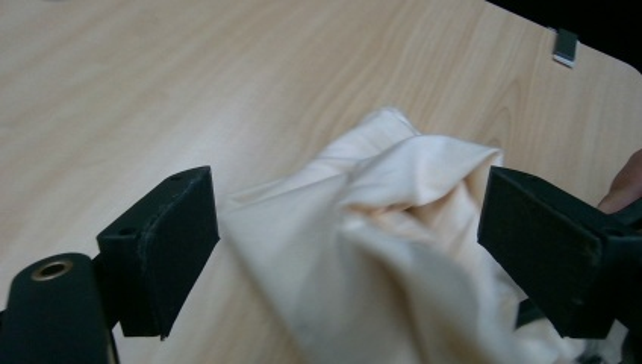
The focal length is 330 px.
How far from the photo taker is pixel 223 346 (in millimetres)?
173

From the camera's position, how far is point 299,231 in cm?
20.3

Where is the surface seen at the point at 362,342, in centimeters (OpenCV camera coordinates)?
(2.4, 8.9, 18.2)

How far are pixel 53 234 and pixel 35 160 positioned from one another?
0.058 m

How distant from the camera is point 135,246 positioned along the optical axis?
0.203ft

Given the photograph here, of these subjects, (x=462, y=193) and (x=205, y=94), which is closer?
(x=462, y=193)

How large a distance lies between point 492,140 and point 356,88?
0.120 m

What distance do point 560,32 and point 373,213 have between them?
32.5 centimetres

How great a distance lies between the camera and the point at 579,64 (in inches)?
13.08

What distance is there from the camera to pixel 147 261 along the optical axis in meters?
0.064

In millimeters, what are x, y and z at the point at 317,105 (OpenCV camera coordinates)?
(-2, -61, 262)

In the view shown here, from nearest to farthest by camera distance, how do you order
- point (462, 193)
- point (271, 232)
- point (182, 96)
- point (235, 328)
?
point (235, 328)
point (271, 232)
point (462, 193)
point (182, 96)

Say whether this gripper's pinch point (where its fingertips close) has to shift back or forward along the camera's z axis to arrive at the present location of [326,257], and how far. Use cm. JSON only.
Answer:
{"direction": "forward", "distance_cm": 8.7}

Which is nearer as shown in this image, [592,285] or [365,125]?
[592,285]

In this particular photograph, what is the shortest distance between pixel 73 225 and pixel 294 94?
0.573 feet

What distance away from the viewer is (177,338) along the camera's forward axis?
0.172 m

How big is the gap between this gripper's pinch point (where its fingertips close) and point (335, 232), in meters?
0.096

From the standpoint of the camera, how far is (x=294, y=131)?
24.8 centimetres

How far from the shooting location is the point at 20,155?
0.703 ft

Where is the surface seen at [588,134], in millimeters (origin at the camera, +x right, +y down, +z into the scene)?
(236, -41, 285)

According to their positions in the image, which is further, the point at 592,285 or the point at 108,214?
the point at 108,214

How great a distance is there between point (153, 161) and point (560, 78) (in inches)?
14.70

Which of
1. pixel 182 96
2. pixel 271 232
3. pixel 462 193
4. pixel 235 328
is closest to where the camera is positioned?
pixel 235 328

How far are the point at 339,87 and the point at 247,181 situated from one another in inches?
4.46

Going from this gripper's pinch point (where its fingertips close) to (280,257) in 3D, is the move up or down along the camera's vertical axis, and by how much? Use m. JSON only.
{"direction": "down", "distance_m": 0.038}

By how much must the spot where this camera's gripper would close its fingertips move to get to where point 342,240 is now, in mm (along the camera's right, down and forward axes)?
(4, 30, 91)

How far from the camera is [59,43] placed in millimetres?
265
